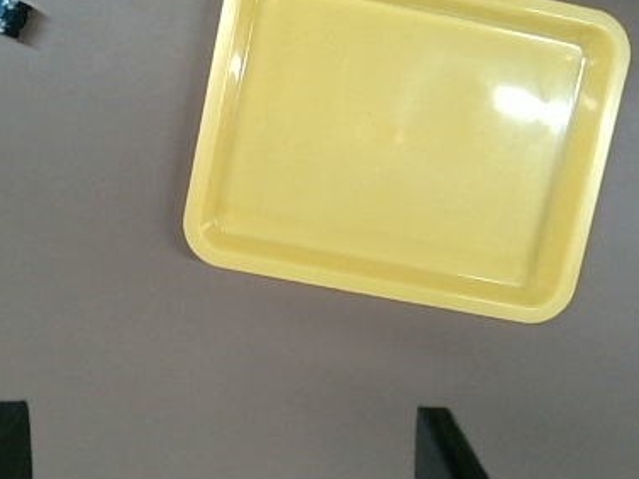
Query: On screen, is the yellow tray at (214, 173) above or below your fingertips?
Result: Above.
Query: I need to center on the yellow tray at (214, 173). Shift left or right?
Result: Left.
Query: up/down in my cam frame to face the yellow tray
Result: Up.
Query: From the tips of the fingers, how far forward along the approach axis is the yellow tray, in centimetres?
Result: ~38.1 cm.
